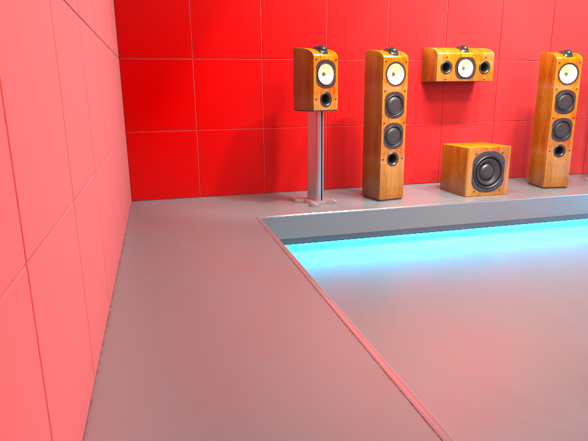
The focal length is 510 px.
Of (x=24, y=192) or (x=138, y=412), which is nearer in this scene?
(x=24, y=192)

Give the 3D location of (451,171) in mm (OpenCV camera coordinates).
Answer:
(1203, -370, 3887)

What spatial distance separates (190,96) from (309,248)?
1.40m

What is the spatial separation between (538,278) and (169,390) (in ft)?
7.30

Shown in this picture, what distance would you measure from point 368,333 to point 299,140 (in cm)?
210

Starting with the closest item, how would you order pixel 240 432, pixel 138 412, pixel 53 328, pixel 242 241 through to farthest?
pixel 53 328
pixel 240 432
pixel 138 412
pixel 242 241

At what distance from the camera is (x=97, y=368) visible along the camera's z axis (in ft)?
4.76

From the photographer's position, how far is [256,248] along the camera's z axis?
2.55 m

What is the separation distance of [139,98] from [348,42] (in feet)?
5.27

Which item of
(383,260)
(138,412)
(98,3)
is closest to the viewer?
(138,412)

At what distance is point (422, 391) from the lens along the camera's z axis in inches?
69.2

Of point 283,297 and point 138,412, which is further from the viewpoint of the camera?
point 283,297

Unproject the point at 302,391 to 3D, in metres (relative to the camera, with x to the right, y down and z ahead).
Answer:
(0.02, 0.45, 1.33)

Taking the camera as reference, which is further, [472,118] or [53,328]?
[472,118]

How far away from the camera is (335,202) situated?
11.7 ft

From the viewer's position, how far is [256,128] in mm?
3844

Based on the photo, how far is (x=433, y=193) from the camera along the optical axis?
12.8ft

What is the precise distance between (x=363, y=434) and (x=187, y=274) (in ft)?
4.05

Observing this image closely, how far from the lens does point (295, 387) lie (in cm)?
135

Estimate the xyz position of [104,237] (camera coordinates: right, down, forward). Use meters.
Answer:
(-0.69, 0.06, 1.86)

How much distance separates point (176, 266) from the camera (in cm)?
231

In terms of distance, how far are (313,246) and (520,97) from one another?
238 cm

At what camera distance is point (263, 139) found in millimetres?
3877
